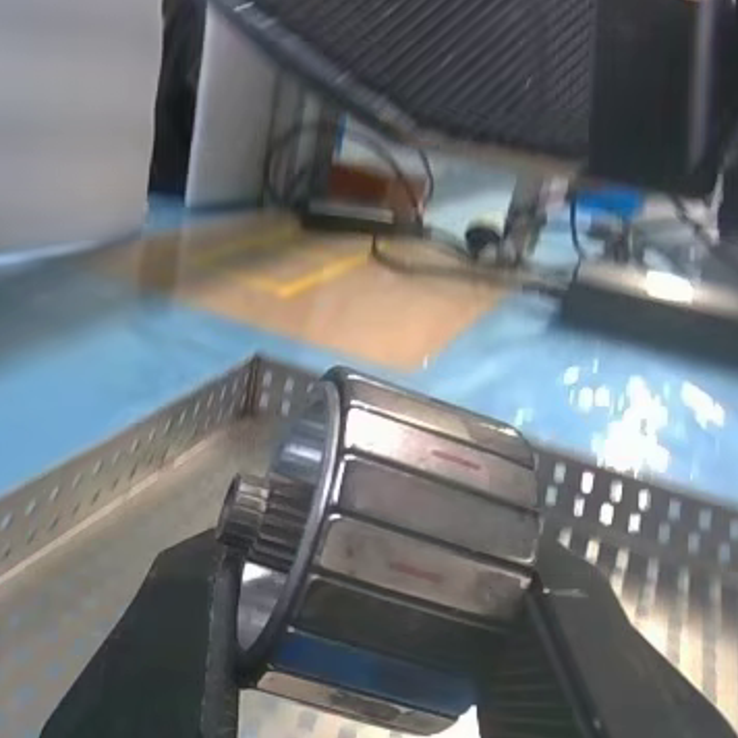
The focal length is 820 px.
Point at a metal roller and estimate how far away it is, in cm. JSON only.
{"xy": [384, 533], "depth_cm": 7.7}
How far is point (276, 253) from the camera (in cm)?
87.7
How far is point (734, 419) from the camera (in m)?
0.615
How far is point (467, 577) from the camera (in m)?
0.078
